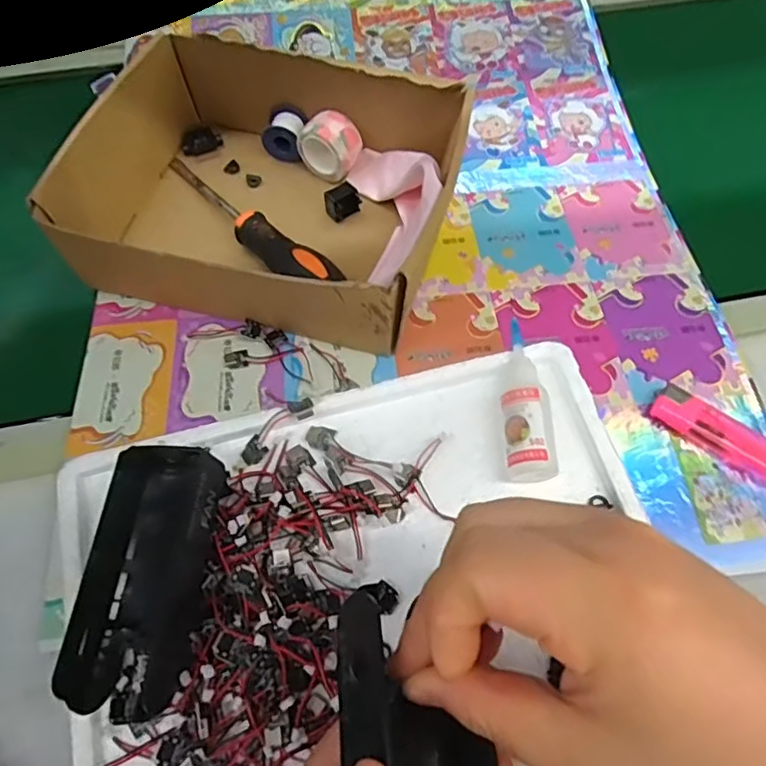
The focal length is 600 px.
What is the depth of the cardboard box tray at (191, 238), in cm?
37.8
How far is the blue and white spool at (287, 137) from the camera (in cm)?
43.1
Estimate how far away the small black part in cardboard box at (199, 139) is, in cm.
44.2
